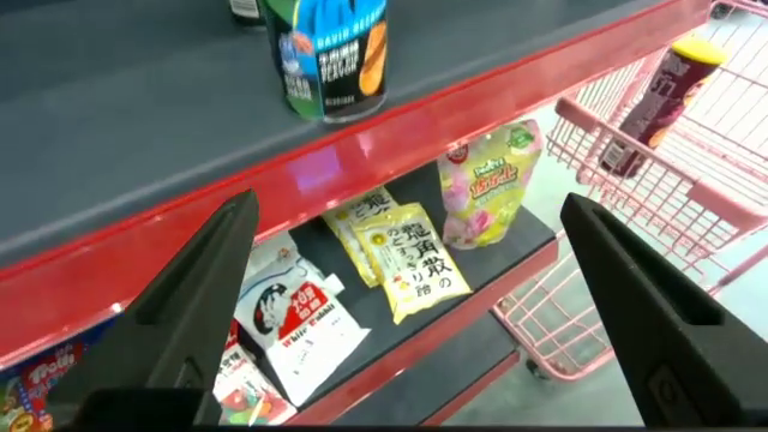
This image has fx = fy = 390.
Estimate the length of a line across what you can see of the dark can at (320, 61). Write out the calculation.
Actual span ≈ 5.8 cm
Edge pixels: (274, 61), (385, 61)
Apparent span = 385 - 274 = 111 px
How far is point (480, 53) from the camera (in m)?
0.258
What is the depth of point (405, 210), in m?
0.684
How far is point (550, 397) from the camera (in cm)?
103.4
